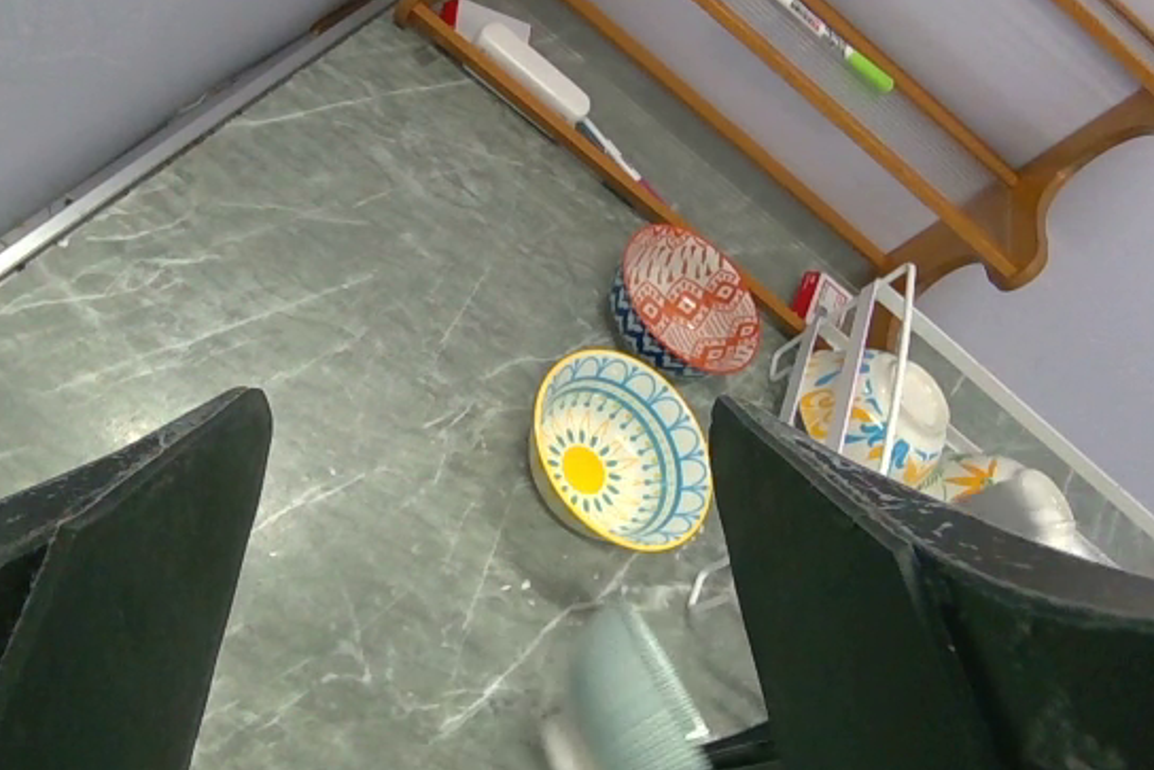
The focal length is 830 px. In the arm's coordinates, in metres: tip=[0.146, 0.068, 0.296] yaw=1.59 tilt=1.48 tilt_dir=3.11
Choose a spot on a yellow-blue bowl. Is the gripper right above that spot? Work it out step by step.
Yellow-blue bowl: at (618, 448)
Where the gripper would land: (169, 680)
Error right in the image ~ 0.235 m
Error up in the image ~ 0.159 m
Image right, in the arm's axes = (cos(yaw), sin(yaw)) = (cos(1.59), sin(1.59)) = (-0.019, 1.000)
Image up, in the arm's axes = (-sin(yaw), cos(yaw)) = (-1.000, -0.019)
Move = error right * image right + error up * image up = 0.235 * (-0.019, 1.000) + 0.159 * (-1.000, -0.019) = (-0.163, 0.232) m
Target = tip + move = (0.146, 0.068) + (-0.163, 0.232) = (-0.017, 0.300) m
Length of the move = sqrt((-0.163)**2 + 0.232**2) = 0.284 m
Lined up (within 0.02 m)? 0.284 >= 0.02, so no
